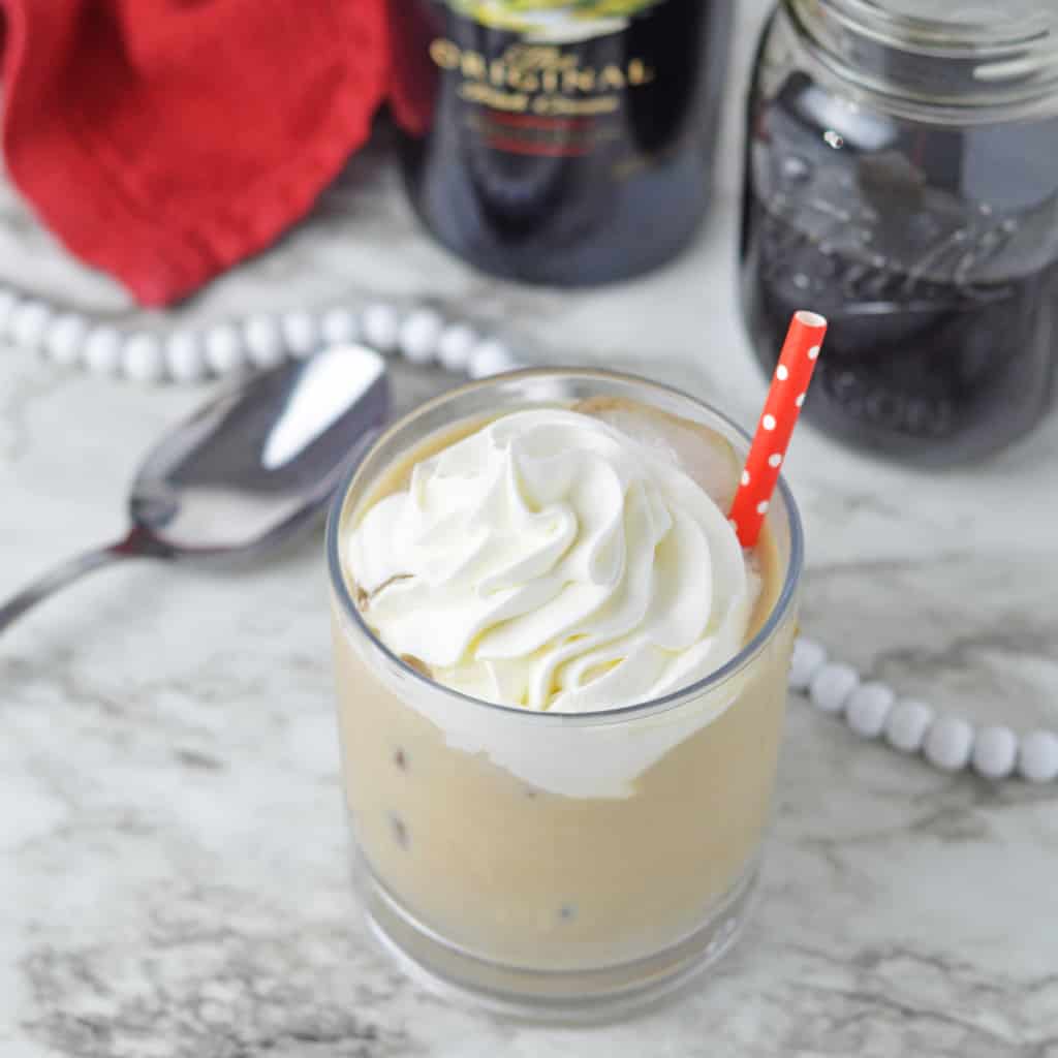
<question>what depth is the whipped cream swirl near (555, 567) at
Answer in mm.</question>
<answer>Maybe 440 millimetres.</answer>
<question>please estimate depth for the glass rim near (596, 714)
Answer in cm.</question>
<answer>Somewhere near 41.7 centimetres.</answer>
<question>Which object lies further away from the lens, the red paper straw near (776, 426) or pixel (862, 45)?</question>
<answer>Pixel (862, 45) is further away.</answer>
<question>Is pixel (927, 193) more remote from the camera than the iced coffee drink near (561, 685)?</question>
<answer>yes</answer>
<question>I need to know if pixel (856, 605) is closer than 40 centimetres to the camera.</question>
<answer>no</answer>
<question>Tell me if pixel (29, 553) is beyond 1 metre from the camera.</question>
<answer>no</answer>
